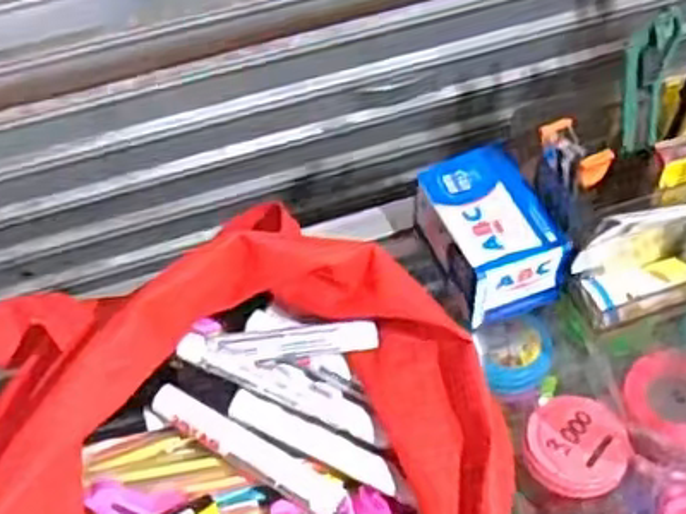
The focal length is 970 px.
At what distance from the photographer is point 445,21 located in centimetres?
101.2

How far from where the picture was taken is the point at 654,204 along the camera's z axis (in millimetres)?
564

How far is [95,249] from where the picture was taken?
1.085 meters

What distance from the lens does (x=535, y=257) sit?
0.563 metres

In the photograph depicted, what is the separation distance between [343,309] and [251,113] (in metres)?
0.563

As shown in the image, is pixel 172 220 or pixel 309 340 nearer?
pixel 309 340

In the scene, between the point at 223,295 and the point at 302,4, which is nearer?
the point at 223,295

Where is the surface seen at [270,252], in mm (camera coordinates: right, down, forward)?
(-34, -2, 448)

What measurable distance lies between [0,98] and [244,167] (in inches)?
10.65

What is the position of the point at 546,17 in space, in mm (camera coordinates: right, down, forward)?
(219, -258, 1048)

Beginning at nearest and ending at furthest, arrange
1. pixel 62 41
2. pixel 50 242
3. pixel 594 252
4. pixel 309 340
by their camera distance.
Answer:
pixel 309 340
pixel 594 252
pixel 62 41
pixel 50 242

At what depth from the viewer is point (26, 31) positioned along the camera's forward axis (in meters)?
0.843

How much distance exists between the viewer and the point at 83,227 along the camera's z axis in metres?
1.052

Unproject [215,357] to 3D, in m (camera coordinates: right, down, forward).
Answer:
(-0.063, 0.049, 0.472)

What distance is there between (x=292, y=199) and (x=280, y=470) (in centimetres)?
74.5

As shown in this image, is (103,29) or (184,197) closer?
(103,29)

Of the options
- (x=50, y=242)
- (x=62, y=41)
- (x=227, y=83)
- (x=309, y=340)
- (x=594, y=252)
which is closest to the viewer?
(x=309, y=340)

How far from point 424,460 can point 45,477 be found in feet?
0.563

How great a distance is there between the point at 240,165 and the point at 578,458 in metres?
0.532

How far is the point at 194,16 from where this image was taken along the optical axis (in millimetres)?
885

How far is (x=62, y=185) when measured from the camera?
3.269 feet

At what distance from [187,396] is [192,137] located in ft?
1.854

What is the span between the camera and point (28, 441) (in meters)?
0.423
